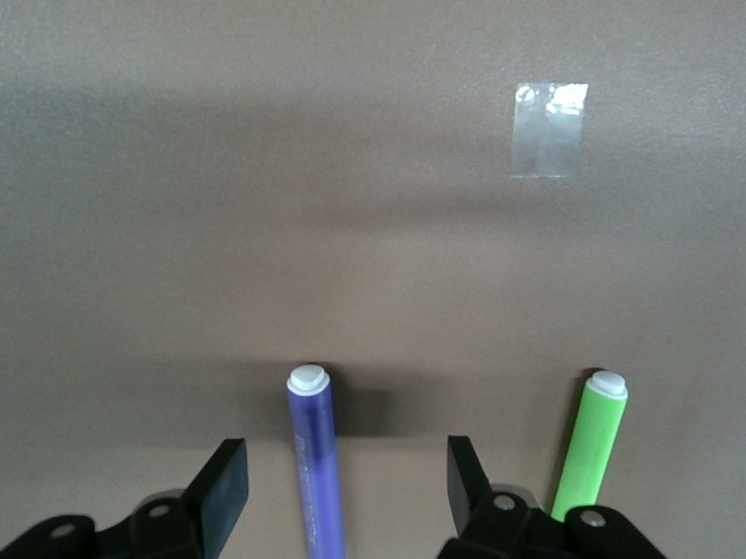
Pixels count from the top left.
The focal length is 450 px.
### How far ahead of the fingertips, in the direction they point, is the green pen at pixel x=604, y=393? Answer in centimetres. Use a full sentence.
To be level with the green pen at pixel x=604, y=393, the gripper must still advance 1.6 cm.

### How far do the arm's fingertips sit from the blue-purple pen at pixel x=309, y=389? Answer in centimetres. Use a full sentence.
The distance from the fingertips to the blue-purple pen at pixel x=309, y=389 is 2.8 cm.

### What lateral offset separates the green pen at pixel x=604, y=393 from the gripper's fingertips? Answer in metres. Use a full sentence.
The side-to-side move that centers the gripper on the green pen at pixel x=604, y=393 is 0.101 m to the right.

